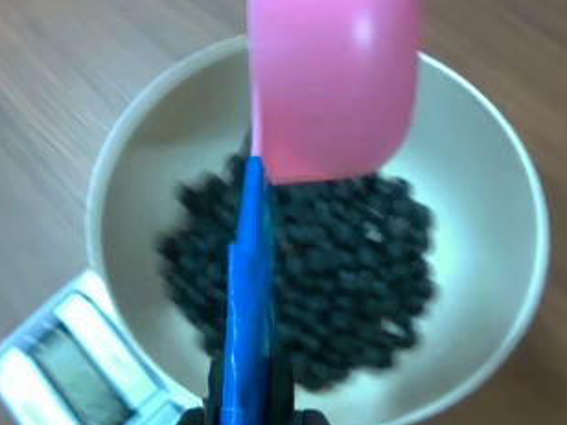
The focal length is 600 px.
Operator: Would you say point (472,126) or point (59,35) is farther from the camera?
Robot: point (59,35)
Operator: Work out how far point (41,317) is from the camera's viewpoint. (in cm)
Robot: 29.0
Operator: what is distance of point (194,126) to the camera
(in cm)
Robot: 27.0
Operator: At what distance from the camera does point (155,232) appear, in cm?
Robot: 26.5
